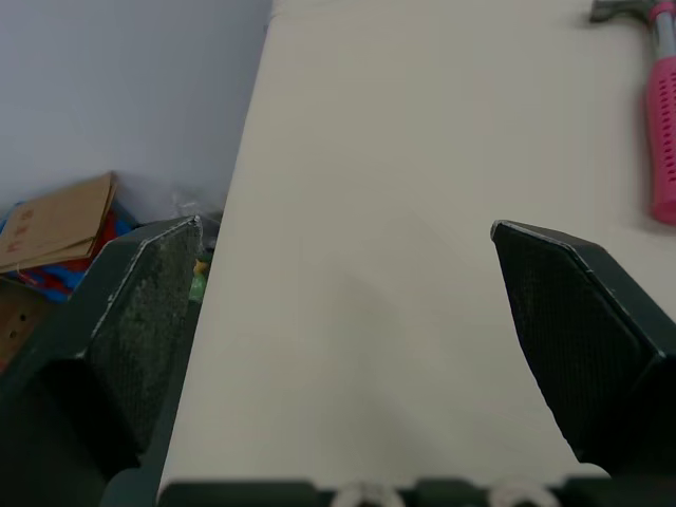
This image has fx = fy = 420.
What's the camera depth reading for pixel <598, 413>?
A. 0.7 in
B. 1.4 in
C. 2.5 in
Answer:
C
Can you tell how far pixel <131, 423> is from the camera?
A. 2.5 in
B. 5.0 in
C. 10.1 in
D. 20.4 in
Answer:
A
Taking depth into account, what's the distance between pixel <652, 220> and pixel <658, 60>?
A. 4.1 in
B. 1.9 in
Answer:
A
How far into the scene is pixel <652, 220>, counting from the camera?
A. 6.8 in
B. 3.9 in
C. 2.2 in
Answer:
A
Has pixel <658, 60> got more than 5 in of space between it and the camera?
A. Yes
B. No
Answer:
A
